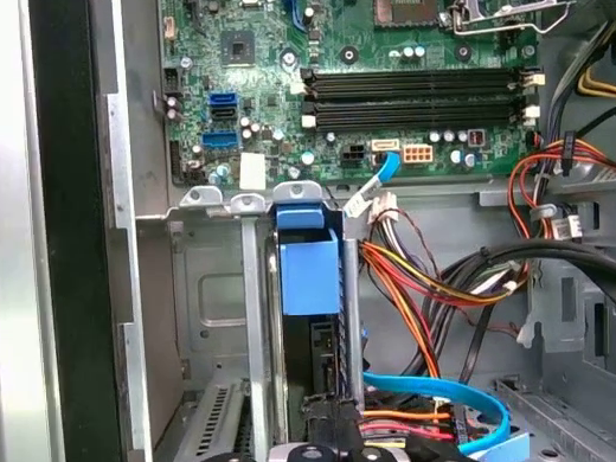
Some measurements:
From the lens, the disk at (309,273) is about 17.2 centimeters away.
From the look of it, the spot at (256,383) is 17.5 centimeters from the camera.
The spot at (85,12) appears at a camera distance of 15.0 centimeters.
Going straight from the spot at (308,6) to the disk at (309,273) covers 21.4 centimeters.
Between the spot at (6,245) and the spot at (364,122), the distance is 26.2 centimeters.
As the crow flies, the spot at (171,103) to the spot at (162,271) is 10.7 centimeters.
